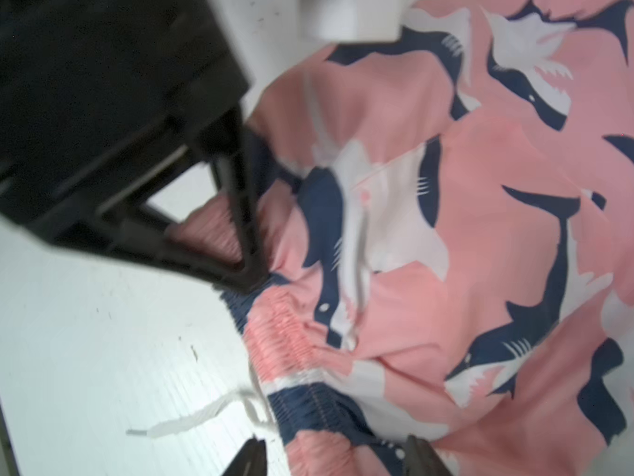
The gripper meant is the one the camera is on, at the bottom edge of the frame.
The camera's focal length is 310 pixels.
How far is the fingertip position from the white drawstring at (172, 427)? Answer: 12.9cm, roughly.
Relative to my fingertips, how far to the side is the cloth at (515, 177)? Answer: My estimate is 9.2cm to the right.
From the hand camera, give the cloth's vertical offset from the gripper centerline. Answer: Offset is 5.9cm up.
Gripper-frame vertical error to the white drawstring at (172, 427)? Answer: Go 6.6cm down.
